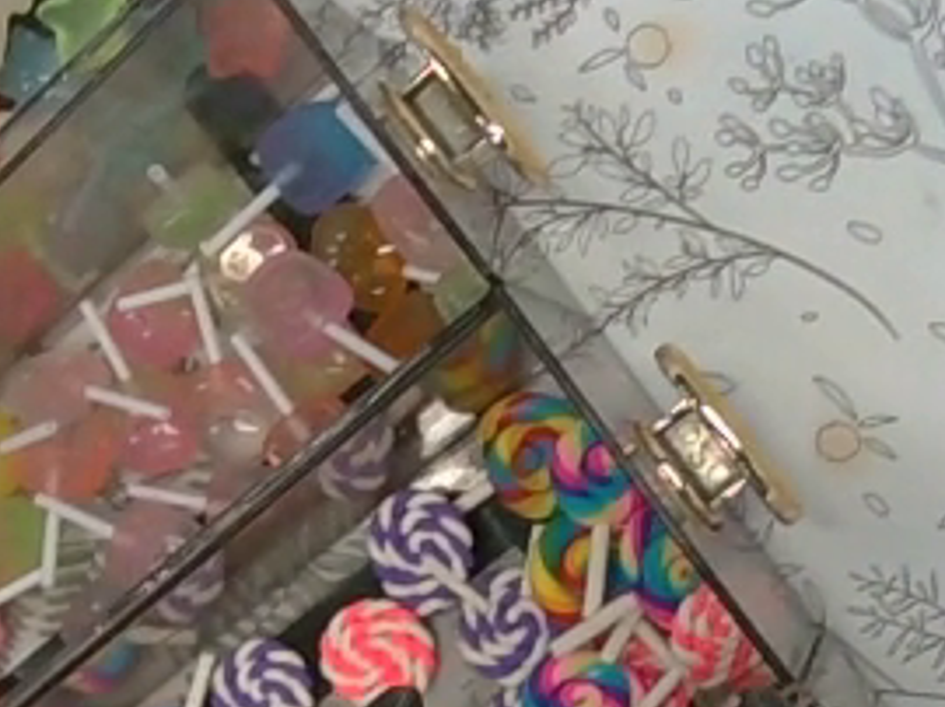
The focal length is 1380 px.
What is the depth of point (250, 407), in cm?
29.9
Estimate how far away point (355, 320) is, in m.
0.287
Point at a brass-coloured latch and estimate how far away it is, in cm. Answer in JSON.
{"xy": [701, 453], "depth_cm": 24.7}
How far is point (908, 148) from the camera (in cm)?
27.0
